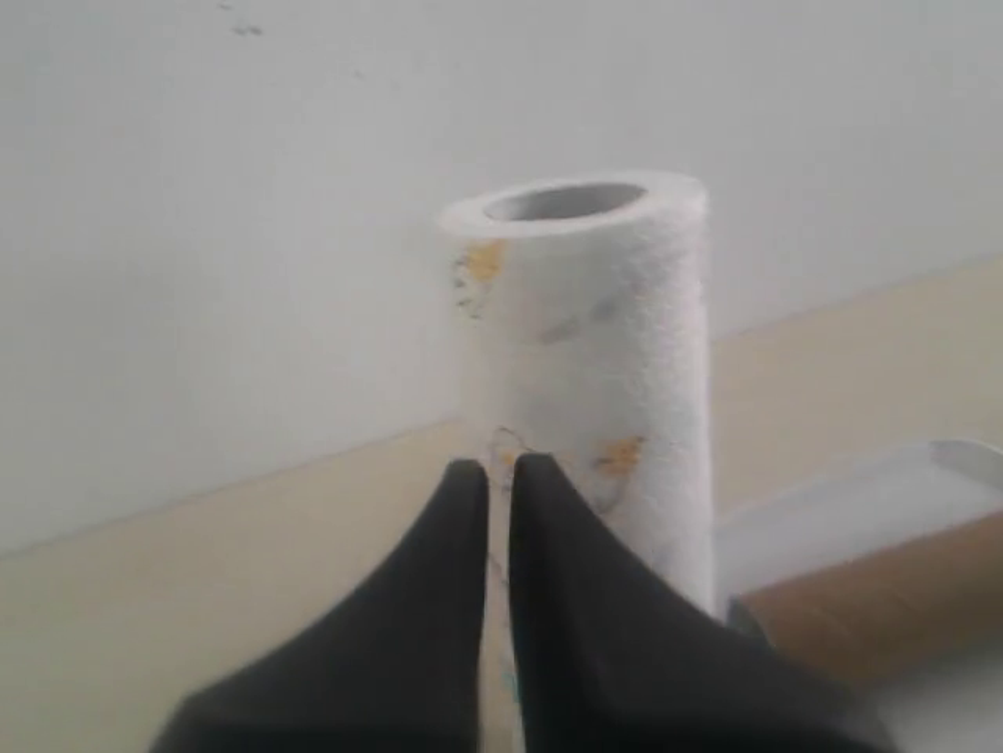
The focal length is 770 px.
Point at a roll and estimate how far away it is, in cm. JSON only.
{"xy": [596, 378], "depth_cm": 21.4}
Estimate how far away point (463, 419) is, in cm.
63.7
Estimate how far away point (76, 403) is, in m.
0.535
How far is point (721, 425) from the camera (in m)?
0.558
